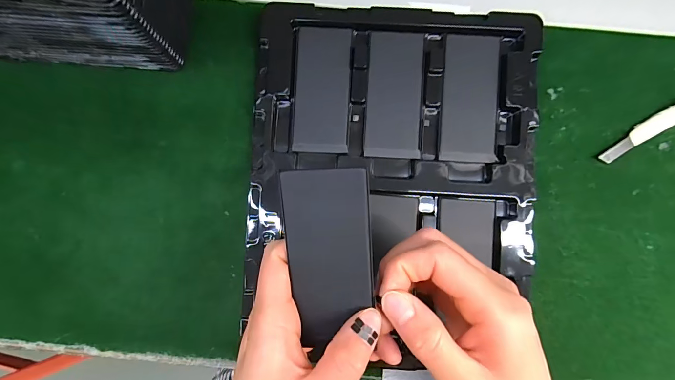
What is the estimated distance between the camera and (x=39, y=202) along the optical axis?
273 millimetres

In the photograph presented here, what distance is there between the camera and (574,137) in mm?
281

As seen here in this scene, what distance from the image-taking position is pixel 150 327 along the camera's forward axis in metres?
0.268

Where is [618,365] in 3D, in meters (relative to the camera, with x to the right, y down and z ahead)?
(0.222, 0.139, 0.277)

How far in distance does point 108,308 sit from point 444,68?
1.085ft

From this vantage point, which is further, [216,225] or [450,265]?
[216,225]

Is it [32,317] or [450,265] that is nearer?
[450,265]

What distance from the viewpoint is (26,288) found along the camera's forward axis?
26.9 centimetres

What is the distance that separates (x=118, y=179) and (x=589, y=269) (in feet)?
1.269

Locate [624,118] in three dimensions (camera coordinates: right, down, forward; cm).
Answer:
(22.9, -5.7, 28.0)

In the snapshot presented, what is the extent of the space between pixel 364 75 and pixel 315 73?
0.039m

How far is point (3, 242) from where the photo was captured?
0.269 m

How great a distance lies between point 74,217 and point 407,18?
312mm

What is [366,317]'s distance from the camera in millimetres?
172

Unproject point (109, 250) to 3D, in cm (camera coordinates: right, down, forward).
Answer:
(-18.7, 4.9, 27.2)

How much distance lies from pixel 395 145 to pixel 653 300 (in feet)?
0.785

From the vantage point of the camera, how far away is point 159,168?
275 millimetres

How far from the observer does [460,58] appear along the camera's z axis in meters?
0.271

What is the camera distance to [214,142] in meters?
0.277

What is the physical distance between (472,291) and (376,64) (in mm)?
185
